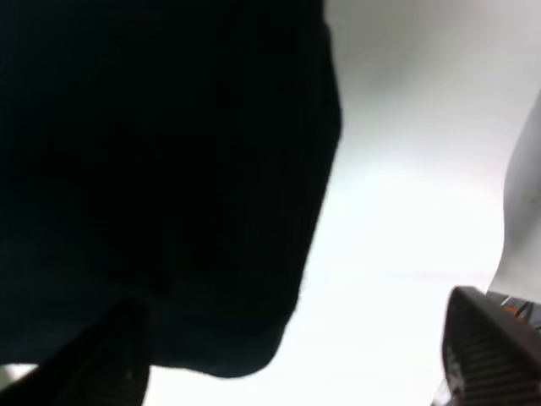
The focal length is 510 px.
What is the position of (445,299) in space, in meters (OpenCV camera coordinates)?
(0.087, 0.049, 0.255)

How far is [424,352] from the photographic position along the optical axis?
0.862 ft

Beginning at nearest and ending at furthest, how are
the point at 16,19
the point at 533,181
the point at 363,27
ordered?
1. the point at 16,19
2. the point at 363,27
3. the point at 533,181

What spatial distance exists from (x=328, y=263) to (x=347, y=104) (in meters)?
0.070

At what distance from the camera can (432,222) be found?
23.7 cm

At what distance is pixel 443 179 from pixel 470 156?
1.6cm

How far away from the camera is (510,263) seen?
26.0cm

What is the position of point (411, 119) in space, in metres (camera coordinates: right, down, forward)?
(0.059, -0.034, 0.216)

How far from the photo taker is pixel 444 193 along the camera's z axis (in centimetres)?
23.4

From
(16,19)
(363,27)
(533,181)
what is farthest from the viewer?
(533,181)

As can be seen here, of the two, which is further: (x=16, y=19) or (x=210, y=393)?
(x=210, y=393)

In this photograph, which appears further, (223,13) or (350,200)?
(350,200)

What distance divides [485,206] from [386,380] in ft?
0.325

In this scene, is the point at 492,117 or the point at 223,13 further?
the point at 492,117

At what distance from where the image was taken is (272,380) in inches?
9.46

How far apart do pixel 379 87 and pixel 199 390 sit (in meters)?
0.151

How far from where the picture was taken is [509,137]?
23.4cm

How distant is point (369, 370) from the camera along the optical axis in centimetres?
25.6

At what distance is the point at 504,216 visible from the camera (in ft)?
0.816

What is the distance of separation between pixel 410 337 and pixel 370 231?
0.066 metres

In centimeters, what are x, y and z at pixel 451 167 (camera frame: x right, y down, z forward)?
(8.1, -1.5, 23.0)

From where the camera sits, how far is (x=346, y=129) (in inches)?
8.20

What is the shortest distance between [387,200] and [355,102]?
0.047 meters
